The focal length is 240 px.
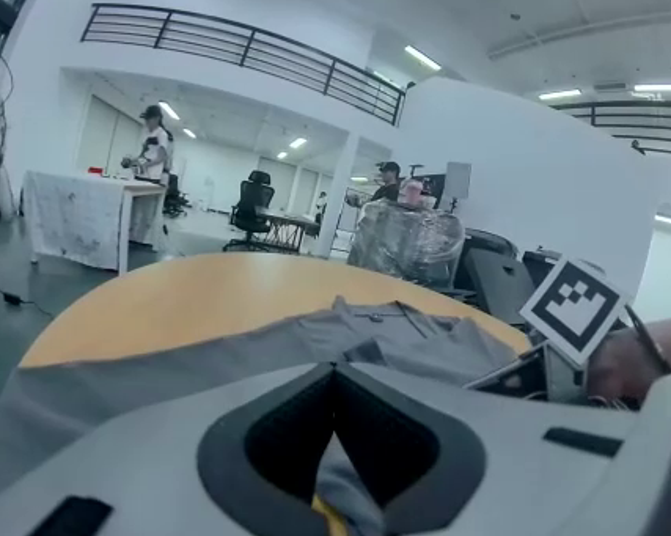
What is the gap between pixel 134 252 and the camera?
2128mm

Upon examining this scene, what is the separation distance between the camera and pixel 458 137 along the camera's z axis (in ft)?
9.036

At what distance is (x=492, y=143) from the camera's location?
7.523ft

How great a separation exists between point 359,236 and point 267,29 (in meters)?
4.235

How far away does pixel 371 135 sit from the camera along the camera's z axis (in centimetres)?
398.2

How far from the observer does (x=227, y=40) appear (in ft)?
8.772

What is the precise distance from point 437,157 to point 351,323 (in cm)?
347.9

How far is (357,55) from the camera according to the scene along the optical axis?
352.8 cm

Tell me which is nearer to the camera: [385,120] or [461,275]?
[461,275]

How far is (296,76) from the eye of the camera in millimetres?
3312

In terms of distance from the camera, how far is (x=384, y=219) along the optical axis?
57.45 inches

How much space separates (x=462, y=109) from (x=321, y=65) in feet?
8.408

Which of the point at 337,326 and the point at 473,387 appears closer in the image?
the point at 473,387

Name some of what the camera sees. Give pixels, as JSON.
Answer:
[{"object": "cloth", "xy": [349, 500]}]

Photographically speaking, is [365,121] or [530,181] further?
[365,121]

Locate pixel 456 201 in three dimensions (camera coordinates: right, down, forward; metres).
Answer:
(1.385, -0.733, 2.482)

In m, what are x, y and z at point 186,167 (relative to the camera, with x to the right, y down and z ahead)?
(-4.550, -2.995, 6.088)

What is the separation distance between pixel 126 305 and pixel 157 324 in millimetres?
64
